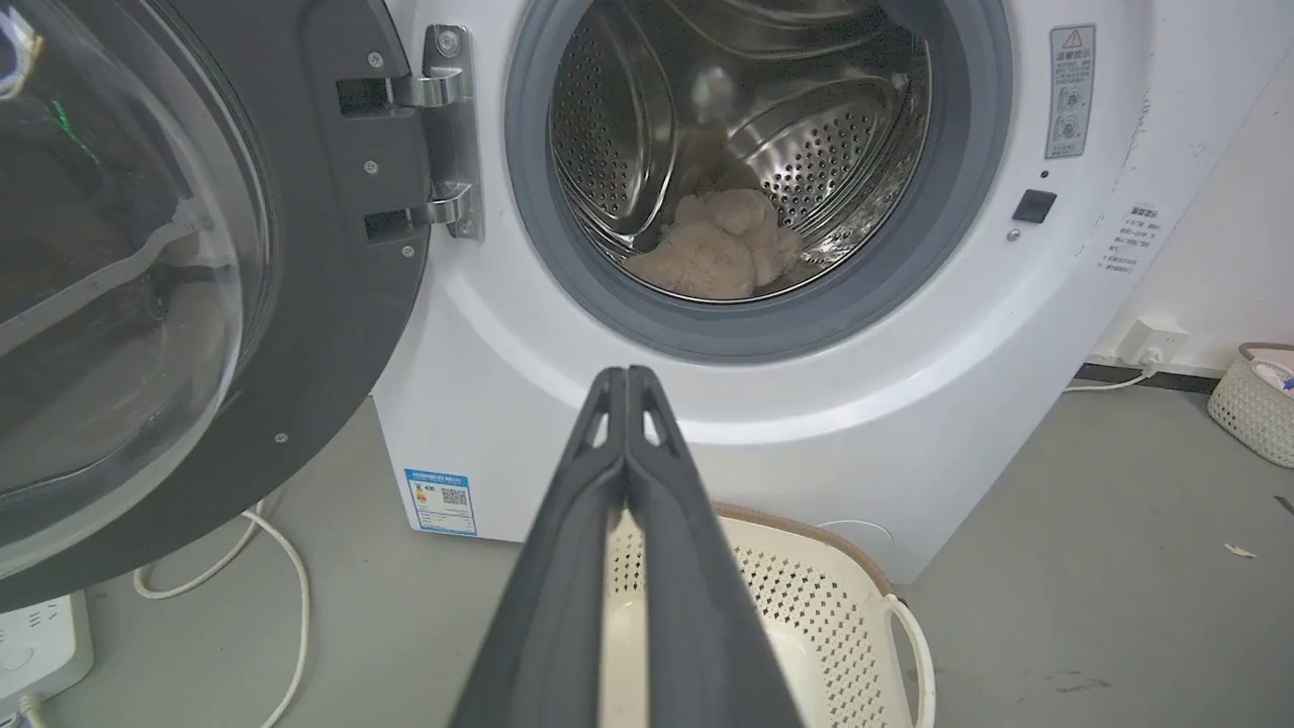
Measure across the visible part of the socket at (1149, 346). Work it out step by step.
Real size ~ 10.4 cm
Endpoints: (1136, 366), (1167, 321)
Size in pixels = sqrt((1167 - 1136)**2 + (366 - 321)**2) = 55 px
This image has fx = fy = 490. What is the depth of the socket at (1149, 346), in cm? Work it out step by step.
Distance from the camera = focal length * real size / size in pixels = 490 * 10.4 / 55 = 92.7 cm
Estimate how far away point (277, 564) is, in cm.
56.5
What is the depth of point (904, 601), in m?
0.60
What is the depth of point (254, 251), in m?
0.27
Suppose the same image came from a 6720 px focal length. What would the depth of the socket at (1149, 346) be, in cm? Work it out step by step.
Distance from the camera = focal length * real size / size in pixels = 6720 * 10.4 / 55 = 1270.7 cm
